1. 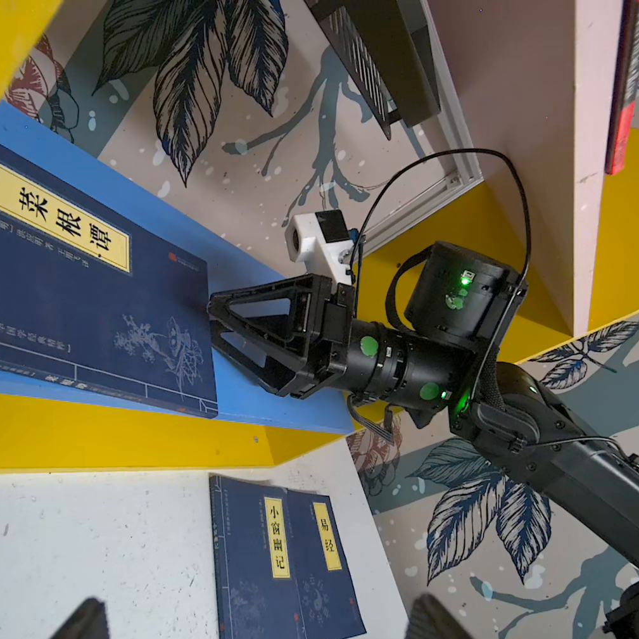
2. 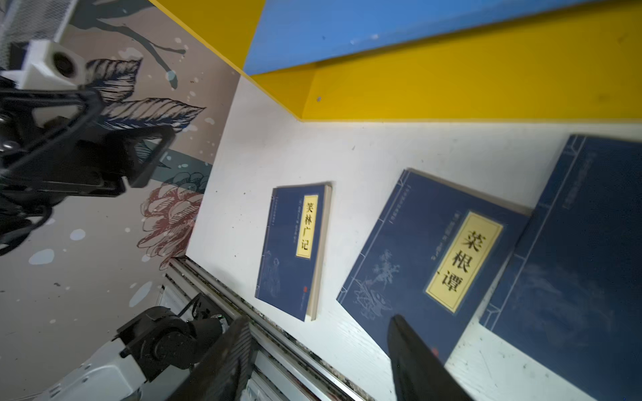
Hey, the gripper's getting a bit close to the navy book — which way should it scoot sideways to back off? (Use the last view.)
Left
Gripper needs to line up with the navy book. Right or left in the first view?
Left
